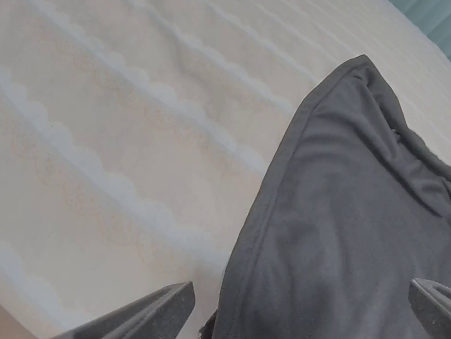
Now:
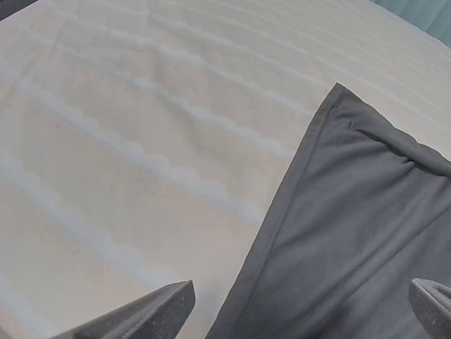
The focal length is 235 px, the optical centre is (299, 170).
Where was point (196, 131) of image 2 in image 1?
[183, 55]
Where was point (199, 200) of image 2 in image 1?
[171, 118]
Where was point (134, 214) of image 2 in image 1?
[99, 120]
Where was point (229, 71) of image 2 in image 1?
[227, 12]
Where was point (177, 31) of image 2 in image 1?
out of view
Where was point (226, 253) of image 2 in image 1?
[189, 175]
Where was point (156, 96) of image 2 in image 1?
[149, 17]
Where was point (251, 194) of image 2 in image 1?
[228, 125]
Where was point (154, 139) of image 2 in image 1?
[137, 53]
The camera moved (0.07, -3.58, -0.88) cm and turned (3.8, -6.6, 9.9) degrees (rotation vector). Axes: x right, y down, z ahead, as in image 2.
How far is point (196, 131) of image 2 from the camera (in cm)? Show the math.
In image 1: (183, 55)
Lens distortion: too large to triangulate
Estimated depth ≈ 21.4 cm
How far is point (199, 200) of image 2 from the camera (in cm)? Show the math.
In image 1: (171, 118)
Lens distortion: too large to triangulate
Estimated depth ≈ 17.8 cm
